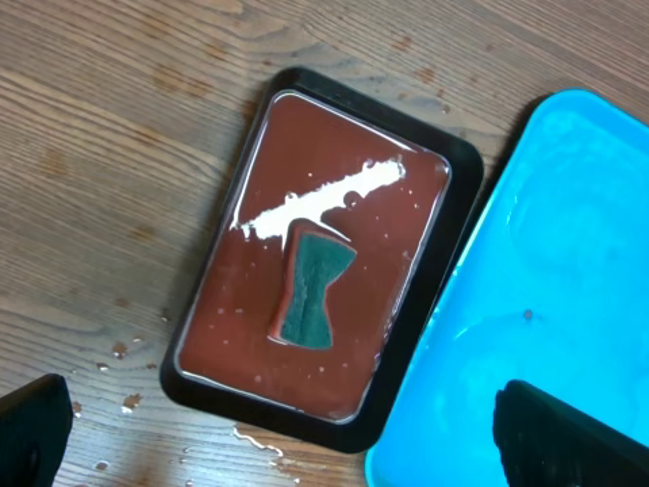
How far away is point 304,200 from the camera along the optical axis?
0.368 meters

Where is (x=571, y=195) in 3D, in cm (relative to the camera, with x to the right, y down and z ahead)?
(22.7, -4.4, 42.6)

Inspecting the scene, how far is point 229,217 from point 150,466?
0.729 ft

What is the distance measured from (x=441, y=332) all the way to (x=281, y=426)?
0.541ft

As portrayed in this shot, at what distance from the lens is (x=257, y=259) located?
363 millimetres

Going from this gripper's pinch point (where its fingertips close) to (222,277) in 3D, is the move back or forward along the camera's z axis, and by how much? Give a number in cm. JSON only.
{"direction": "forward", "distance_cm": 26.3}

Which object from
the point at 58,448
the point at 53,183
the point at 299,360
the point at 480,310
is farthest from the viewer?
the point at 480,310

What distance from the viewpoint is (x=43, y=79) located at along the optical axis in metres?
0.316

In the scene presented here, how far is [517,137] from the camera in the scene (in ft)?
1.354

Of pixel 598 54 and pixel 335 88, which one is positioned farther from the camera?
pixel 598 54

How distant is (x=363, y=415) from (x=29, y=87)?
0.383 m

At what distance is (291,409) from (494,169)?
0.917 feet

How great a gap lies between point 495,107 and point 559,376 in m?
0.263

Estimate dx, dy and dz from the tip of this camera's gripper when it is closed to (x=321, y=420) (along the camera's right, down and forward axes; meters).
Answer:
(0.006, 0.122, 0.294)

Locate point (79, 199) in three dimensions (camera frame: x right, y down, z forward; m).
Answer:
(-0.193, -0.035, 0.328)

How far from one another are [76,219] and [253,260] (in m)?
0.144

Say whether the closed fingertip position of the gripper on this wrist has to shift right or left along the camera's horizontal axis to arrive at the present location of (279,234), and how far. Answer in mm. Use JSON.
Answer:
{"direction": "left", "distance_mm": 29}

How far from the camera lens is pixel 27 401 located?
0.075m

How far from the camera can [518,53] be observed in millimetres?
406

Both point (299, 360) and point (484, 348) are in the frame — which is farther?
point (484, 348)

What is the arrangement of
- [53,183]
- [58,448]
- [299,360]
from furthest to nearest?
[299,360]
[53,183]
[58,448]

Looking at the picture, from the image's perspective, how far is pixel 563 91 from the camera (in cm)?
40.2

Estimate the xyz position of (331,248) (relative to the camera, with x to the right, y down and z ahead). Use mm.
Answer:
(5, 4, 352)

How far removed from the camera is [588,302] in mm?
442

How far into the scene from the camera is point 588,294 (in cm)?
44.1

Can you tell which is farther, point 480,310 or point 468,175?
point 480,310

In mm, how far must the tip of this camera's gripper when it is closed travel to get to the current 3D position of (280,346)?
286
